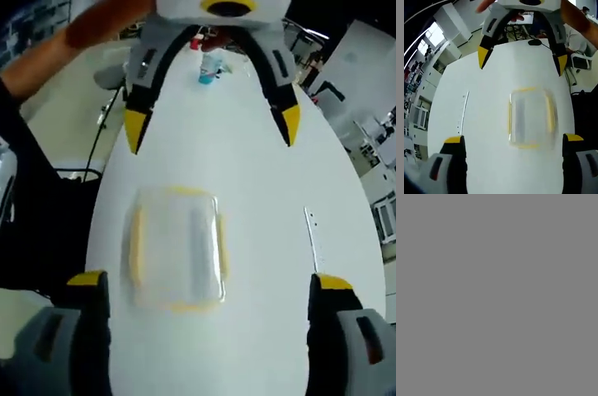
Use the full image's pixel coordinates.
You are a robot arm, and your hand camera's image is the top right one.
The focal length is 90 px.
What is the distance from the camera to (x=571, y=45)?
530 millimetres

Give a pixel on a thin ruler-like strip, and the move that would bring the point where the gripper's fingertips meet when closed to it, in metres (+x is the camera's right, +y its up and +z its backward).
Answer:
[463,111], offset (-0.244, -0.037, -0.362)

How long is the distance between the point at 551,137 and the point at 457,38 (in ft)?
14.601

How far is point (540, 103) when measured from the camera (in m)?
0.338

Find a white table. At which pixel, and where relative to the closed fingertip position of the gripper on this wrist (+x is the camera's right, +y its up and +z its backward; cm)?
(494, 72), offset (-5.6, 19.8, -38.9)

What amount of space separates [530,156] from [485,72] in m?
0.536

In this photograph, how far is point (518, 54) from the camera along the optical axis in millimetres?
510

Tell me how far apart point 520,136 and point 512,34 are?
272.7 cm

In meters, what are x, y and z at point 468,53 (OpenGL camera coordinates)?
(-1.144, 1.435, -2.428)

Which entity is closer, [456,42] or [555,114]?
[555,114]

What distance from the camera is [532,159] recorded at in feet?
0.847

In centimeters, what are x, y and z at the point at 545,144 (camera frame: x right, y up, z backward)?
(17.1, -19.3, -26.4)

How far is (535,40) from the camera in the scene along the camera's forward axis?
49.0 centimetres

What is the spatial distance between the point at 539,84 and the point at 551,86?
0.060 m

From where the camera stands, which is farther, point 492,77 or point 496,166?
point 492,77

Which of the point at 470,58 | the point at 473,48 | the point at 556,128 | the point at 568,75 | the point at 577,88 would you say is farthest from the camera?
the point at 473,48

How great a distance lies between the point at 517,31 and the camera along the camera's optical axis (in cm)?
204.1

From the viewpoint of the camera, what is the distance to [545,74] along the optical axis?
38.1cm

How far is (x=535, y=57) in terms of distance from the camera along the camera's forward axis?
449mm

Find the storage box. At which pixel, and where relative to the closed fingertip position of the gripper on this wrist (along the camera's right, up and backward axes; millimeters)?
[532, 118], offset (114, -39, -206)
